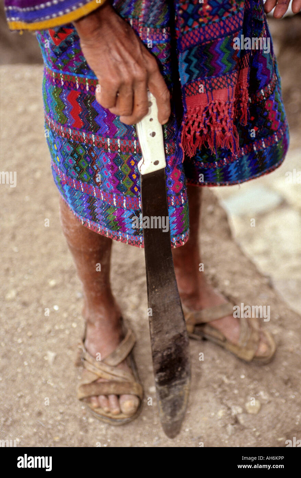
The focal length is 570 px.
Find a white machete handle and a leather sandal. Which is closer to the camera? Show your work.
White machete handle: pixel (151, 140), depth ≈ 78.6 cm
Leather sandal: pixel (112, 377), depth ≈ 107.3 cm
Comparison: 78.6 < 107.3
Answer: white machete handle
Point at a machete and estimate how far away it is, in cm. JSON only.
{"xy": [162, 280], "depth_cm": 88.0}
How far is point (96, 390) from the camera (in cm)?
107.7
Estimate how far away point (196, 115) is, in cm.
79.4
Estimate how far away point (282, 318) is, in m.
1.321
